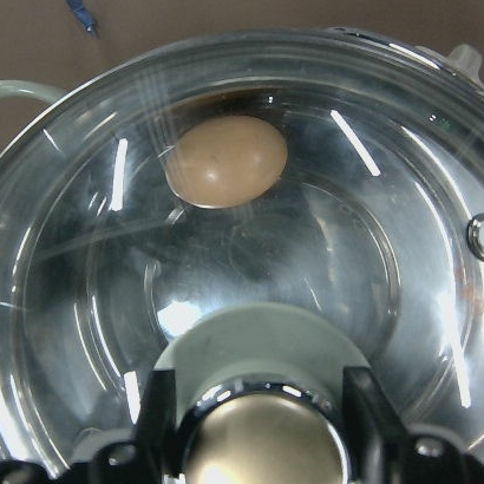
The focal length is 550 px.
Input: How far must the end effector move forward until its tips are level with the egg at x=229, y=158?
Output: 9.6 centimeters from the fingertips.
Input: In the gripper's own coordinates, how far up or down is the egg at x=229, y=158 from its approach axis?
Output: The gripper should go 6.9 centimeters up.
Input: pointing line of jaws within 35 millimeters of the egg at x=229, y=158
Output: no
